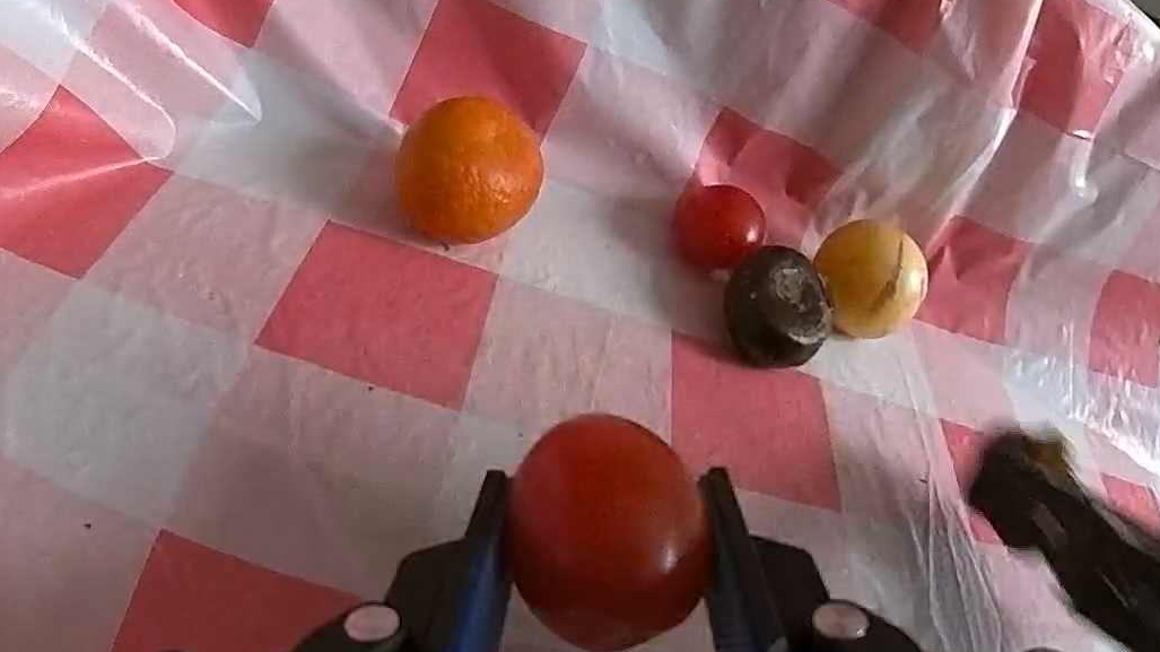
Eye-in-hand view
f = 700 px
### Find the depth of the small red tomato at [716, 224]. Report lengths in inches.
about 9.3 in

### Jaw opening for the large red tomato at [610, 567]? Report lengths in inches.
about 1.3 in

### Which is nearest the camera out of the checked tablecloth at [50, 119] and the yellow round fruit at [869, 277]?
the checked tablecloth

